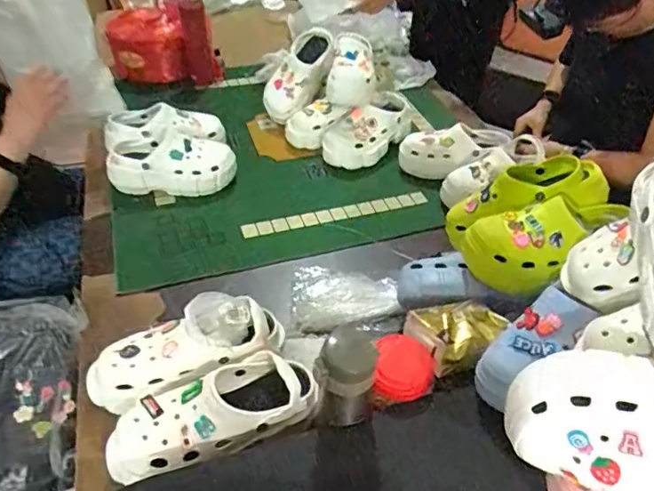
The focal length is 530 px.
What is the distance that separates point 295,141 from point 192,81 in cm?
35.6

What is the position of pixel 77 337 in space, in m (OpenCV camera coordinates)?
(-0.383, 0.142, 0.842)

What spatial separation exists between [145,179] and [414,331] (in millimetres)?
637

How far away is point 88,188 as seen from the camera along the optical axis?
1.10m

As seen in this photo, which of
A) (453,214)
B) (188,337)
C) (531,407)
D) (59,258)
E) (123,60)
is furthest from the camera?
(123,60)

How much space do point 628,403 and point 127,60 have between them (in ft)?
4.39

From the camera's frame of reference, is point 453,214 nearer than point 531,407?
No

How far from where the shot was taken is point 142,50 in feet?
4.53

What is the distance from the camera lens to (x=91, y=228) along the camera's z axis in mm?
1055

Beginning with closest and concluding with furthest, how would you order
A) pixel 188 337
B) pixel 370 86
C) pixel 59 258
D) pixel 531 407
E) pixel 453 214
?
pixel 531 407 < pixel 188 337 < pixel 453 214 < pixel 59 258 < pixel 370 86

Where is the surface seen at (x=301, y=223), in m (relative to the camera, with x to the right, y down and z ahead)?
(-0.049, -0.043, 1.061)

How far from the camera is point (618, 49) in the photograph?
1213 mm

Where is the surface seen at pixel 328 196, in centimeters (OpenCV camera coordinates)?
(0.4, -10.7, 115.9)

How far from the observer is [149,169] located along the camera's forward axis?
41.42 inches

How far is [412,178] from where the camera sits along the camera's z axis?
1183 millimetres

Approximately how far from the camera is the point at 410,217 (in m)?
1.11

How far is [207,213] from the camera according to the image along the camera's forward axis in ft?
3.50

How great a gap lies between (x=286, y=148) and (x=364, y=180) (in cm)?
20.4

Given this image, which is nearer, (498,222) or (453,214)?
(498,222)

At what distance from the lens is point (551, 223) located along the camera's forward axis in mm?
737

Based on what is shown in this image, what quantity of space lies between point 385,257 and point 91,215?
1.873ft

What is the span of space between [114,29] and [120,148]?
19.21 inches

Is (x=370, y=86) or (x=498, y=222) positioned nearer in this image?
(x=498, y=222)
